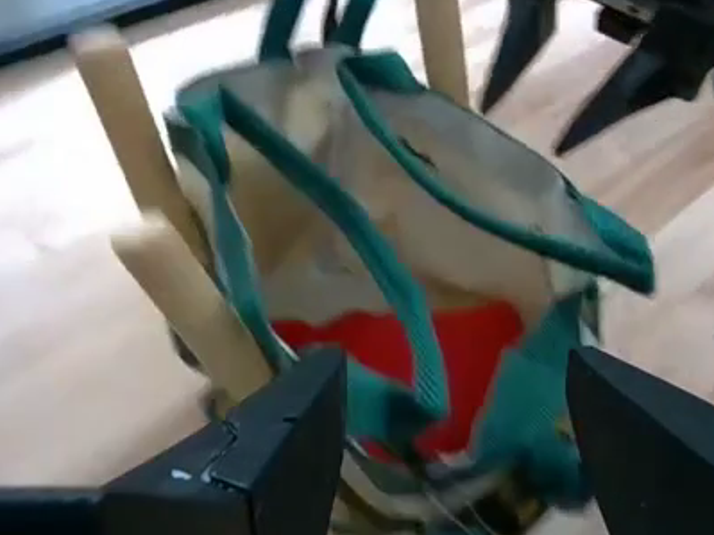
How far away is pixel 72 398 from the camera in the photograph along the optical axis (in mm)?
305

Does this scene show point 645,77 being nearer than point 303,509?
No

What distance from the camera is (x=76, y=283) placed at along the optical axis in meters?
0.346

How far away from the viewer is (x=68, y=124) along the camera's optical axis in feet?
1.402

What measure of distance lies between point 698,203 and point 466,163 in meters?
0.272

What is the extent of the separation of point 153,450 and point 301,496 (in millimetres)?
240

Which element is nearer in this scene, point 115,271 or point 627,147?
point 115,271

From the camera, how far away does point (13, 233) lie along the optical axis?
0.368m

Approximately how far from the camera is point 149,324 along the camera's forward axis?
33.2 centimetres

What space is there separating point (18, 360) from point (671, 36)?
0.356 meters

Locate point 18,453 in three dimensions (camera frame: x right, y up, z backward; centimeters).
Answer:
(-16.2, -9.0, -28.8)

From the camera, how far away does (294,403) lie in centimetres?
7.9

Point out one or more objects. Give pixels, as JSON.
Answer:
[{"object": "tote bag", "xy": [416, 217]}]

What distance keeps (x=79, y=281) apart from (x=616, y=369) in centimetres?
32.9

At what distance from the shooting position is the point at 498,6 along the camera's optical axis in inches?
21.15

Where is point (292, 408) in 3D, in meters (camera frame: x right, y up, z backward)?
(-0.008, -0.019, -0.077)

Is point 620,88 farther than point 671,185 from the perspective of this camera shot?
No

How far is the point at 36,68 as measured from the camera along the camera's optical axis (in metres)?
0.463
